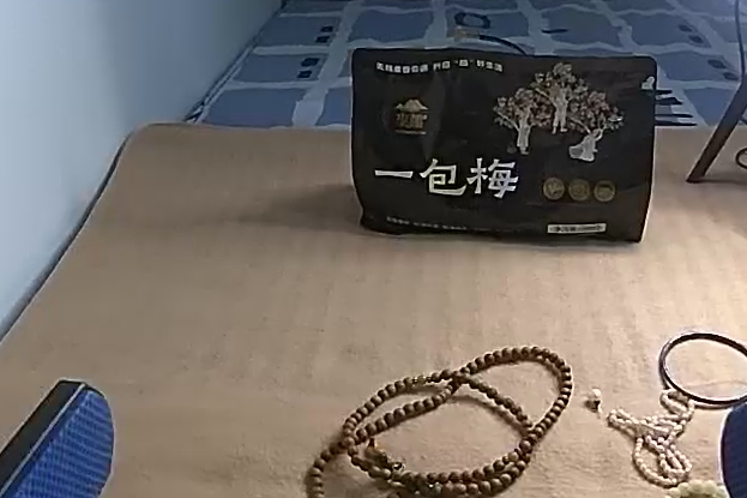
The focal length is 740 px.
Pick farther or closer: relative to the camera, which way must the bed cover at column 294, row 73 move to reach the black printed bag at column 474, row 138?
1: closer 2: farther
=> 1: closer
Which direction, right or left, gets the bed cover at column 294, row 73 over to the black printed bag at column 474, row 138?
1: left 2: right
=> 2: right
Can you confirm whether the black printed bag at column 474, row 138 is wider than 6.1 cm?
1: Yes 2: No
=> 1: Yes
